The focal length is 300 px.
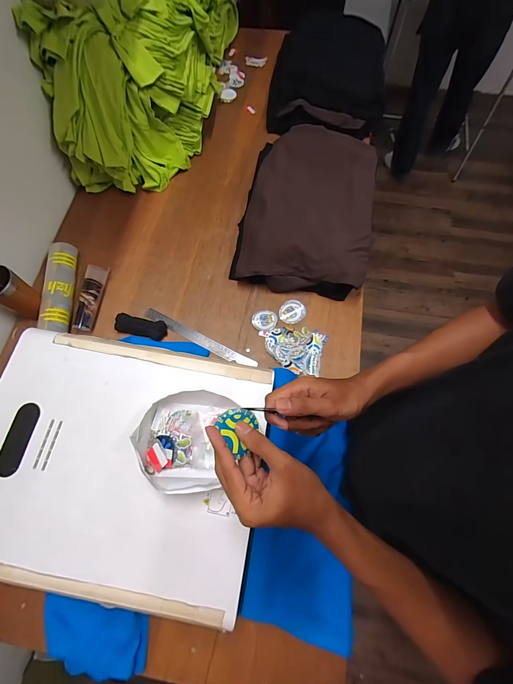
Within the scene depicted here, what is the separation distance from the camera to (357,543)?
30.0cm

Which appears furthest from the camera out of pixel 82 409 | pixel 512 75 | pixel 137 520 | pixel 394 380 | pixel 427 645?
pixel 512 75

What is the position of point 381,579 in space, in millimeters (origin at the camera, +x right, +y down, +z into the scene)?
(123, 232, 294)

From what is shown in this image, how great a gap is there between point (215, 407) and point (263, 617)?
38.1 cm

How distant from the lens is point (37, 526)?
48.4 cm

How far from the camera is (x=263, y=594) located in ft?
1.823

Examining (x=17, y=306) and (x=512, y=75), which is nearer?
(x=17, y=306)

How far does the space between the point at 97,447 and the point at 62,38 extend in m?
0.932

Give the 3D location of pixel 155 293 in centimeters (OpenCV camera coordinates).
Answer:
(-27.8, -13.4, 82.4)

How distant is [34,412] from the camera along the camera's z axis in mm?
540

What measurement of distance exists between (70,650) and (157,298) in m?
0.734

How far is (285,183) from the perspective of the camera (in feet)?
2.854

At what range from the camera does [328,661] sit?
22.06 inches

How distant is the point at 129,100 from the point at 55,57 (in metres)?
0.174

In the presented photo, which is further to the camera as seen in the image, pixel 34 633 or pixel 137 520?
pixel 34 633

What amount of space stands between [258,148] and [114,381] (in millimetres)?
854

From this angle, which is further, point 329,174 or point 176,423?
point 329,174

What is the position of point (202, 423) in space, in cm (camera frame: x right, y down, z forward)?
(-9.2, 13.9, 51.1)

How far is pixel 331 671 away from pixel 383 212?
200.2 cm

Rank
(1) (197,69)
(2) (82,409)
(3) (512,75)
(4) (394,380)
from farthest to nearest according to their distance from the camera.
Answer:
(3) (512,75) > (1) (197,69) > (2) (82,409) > (4) (394,380)

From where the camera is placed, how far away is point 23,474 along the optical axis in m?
0.509

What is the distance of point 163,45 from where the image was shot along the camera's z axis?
2.467ft

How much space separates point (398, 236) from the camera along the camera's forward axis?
70.71 inches
